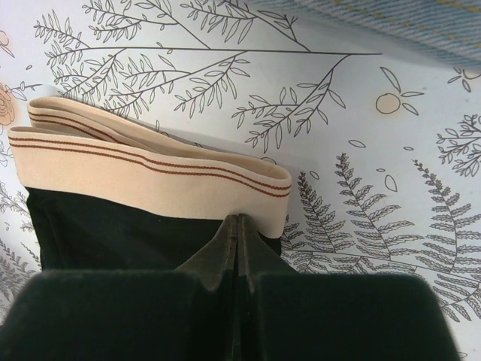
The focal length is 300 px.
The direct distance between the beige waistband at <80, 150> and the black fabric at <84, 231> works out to 6.6 cm.
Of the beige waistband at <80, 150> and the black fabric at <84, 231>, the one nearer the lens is the beige waistband.
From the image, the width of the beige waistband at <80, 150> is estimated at 4.2 cm.
